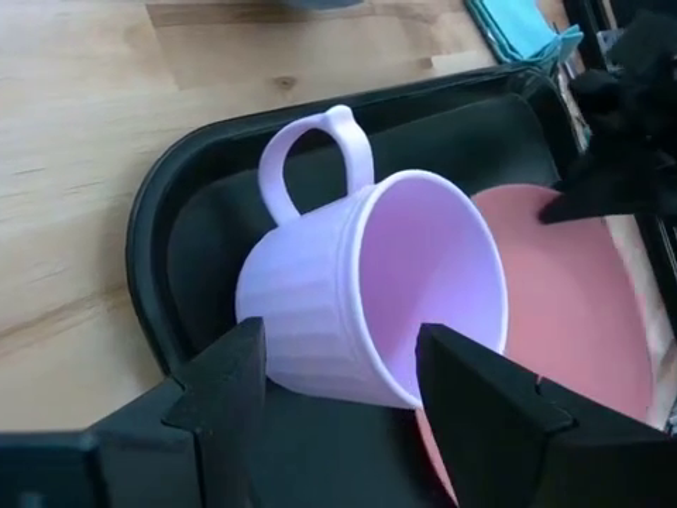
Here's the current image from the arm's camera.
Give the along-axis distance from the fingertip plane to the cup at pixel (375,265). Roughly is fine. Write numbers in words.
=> one hundred two millimetres
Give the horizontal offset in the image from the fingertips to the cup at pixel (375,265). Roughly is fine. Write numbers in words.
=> twenty-five millimetres right
